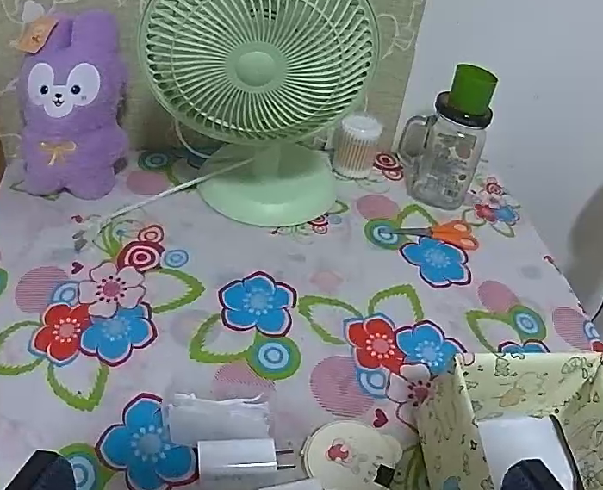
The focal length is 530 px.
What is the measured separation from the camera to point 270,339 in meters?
0.49

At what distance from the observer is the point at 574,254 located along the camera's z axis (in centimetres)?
104.7

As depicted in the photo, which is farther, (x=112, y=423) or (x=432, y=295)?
(x=432, y=295)

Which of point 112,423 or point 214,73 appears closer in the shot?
point 112,423

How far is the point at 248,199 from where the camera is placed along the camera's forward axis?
0.62m

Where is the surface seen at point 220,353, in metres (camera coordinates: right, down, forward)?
(-0.074, 0.098, 0.471)

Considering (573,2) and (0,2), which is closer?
(0,2)

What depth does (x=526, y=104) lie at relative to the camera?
776 mm

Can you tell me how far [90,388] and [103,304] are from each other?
0.10 meters

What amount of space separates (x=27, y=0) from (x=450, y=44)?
0.56 meters

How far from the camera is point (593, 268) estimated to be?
1.09 meters

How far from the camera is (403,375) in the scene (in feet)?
1.57

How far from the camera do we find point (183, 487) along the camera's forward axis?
1.208 ft

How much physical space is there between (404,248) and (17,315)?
43.5 cm

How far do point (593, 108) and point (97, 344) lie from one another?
83.9cm

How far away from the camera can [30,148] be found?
572 millimetres

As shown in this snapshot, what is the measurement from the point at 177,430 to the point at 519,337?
1.211 ft

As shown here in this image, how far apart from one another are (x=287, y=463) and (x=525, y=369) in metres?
0.21

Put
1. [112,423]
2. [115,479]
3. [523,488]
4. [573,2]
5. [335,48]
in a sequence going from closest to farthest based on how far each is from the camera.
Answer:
[523,488]
[115,479]
[112,423]
[335,48]
[573,2]

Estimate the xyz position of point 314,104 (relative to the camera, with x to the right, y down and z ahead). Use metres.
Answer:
(0.013, -0.130, 0.477)

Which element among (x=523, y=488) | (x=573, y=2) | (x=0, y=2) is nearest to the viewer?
(x=523, y=488)

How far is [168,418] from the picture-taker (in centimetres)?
37.7

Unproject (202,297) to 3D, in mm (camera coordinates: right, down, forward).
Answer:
(-98, 52, 520)
